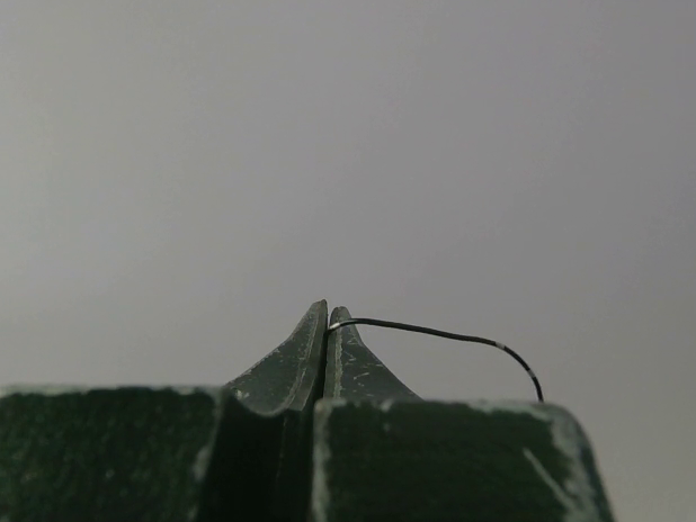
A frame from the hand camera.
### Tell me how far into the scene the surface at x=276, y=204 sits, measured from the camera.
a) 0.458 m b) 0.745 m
a

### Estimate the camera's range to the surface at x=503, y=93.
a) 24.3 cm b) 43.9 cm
b

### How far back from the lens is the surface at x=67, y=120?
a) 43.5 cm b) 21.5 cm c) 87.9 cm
a

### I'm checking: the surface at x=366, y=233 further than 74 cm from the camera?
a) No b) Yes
a

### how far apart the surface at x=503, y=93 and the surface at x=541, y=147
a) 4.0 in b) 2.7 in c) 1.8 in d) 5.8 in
b

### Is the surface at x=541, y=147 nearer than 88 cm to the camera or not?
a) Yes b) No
a

